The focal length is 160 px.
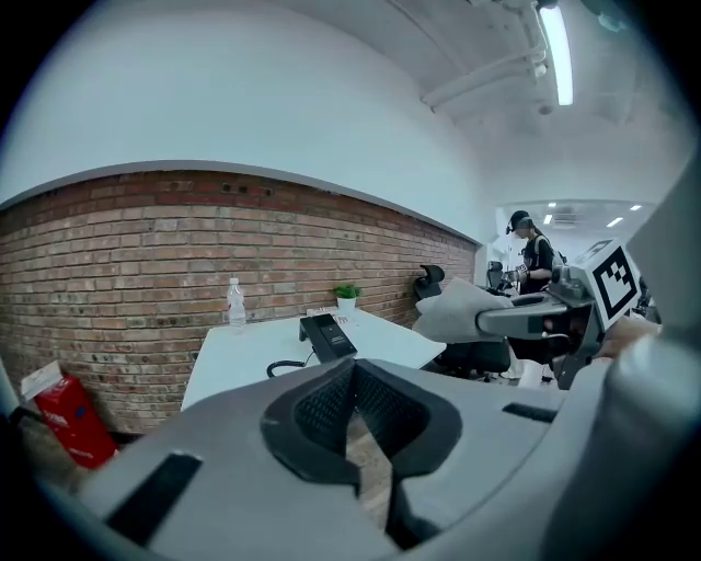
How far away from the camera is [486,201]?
7.504ft

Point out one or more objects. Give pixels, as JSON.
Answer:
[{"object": "person", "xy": [531, 253]}]

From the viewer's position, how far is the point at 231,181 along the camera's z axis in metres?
0.593

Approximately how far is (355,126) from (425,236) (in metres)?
1.065

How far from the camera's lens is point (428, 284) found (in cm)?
122.1

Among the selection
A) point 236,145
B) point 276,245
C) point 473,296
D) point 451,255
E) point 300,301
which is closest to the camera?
point 473,296

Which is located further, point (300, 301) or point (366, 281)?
point (366, 281)

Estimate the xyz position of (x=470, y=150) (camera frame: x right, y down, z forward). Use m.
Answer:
(1.814, -1.982, 1.827)

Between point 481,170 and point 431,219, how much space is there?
2.280 metres

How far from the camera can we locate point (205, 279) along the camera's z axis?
0.582 metres

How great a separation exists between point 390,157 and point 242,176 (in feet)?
2.888

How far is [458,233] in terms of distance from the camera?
169.6cm

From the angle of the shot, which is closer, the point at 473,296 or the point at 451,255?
the point at 473,296

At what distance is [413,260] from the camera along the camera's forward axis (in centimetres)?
135.5

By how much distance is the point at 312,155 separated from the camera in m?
0.654

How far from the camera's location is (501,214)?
232.8 cm

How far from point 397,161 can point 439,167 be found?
0.677m

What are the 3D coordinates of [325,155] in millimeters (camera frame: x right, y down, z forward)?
(-127, -606, 689)
